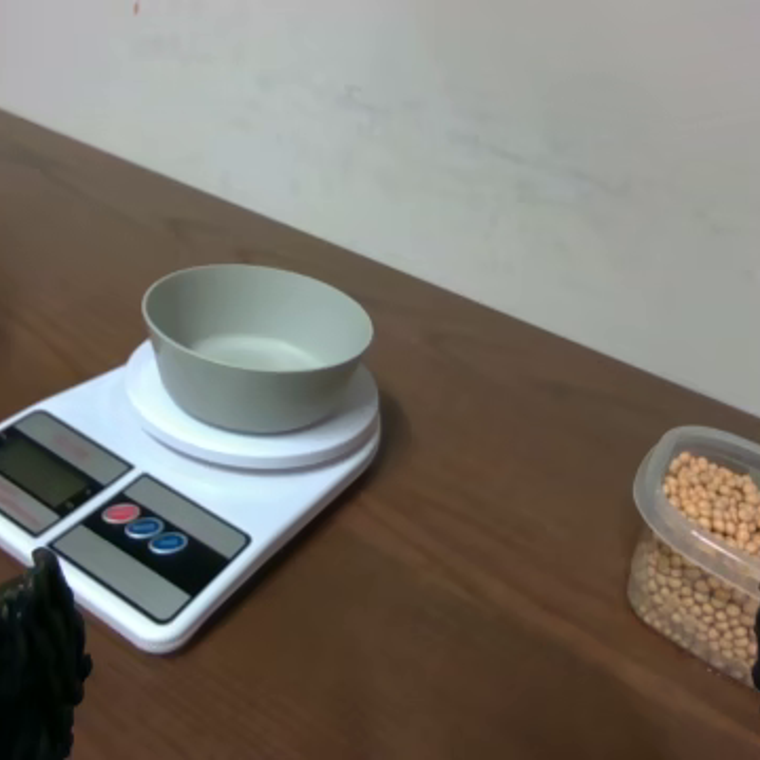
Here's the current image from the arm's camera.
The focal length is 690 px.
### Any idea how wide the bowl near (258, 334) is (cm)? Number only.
10.9

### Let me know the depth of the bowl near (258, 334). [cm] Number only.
41.5

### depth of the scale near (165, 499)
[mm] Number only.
321

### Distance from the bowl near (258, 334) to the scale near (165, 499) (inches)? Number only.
5.0

